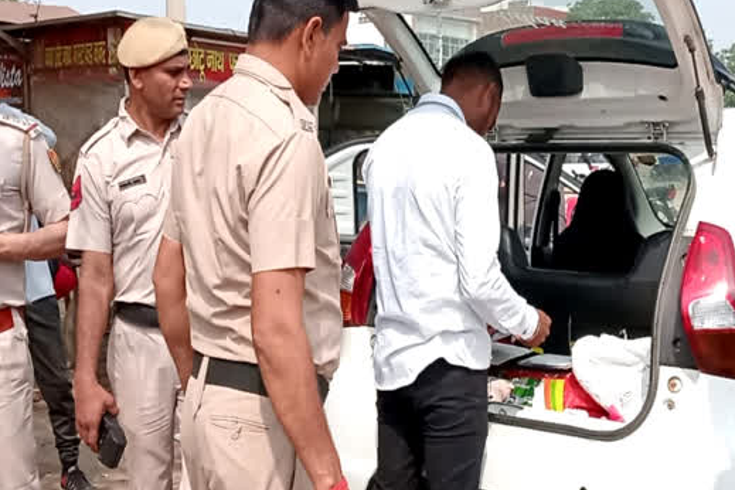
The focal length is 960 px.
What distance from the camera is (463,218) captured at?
8.36ft

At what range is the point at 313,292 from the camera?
199 cm

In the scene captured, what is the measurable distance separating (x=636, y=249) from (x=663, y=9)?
205 centimetres

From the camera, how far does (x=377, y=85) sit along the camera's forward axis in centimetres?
950

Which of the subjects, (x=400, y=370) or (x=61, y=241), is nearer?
(x=400, y=370)

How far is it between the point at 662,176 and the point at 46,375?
316 cm

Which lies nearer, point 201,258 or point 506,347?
point 201,258

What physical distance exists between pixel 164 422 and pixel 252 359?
1.19 m

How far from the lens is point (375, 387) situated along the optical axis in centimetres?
274

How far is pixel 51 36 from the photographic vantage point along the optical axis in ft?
23.7

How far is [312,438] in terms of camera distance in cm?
178

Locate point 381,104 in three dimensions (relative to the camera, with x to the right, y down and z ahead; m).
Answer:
(0.14, -1.42, 9.69)

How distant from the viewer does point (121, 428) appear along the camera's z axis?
297 centimetres

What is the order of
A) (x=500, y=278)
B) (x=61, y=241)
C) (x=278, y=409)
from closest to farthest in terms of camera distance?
(x=278, y=409)
(x=500, y=278)
(x=61, y=241)

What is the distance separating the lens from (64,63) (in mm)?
7190

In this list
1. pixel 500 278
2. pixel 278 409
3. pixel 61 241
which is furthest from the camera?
pixel 61 241

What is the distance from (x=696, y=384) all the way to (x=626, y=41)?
1.06 meters

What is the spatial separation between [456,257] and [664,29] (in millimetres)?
822

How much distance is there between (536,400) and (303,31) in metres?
1.33

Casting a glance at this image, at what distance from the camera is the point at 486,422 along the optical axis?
2.57 m

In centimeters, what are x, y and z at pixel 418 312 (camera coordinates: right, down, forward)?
(14, 18, 258)

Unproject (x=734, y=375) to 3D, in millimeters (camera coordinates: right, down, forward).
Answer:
(867, 310, 2251)

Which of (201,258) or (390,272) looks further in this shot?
(390,272)
